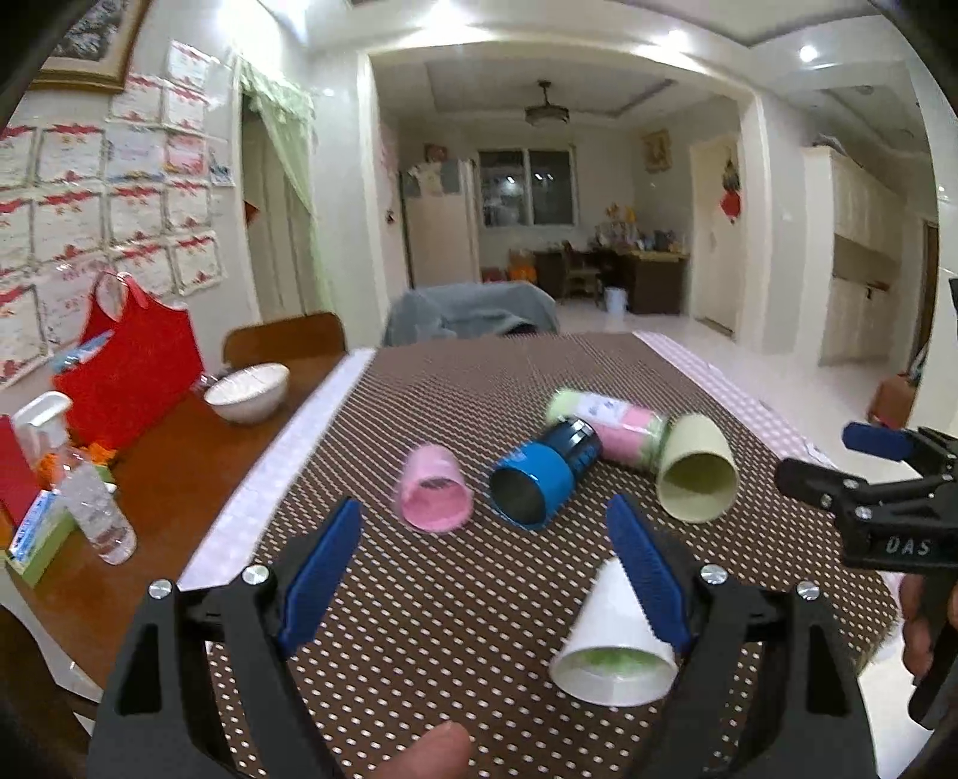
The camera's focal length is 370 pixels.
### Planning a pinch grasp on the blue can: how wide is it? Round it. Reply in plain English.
About 6 centimeters across.

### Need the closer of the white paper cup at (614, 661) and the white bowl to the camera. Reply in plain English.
Looks like the white paper cup.

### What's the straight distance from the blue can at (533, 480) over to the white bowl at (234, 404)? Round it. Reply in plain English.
About 50 centimeters, straight-line.

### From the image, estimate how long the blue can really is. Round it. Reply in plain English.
That's around 12 centimeters.

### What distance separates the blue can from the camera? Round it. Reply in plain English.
Maybe 29 centimeters.

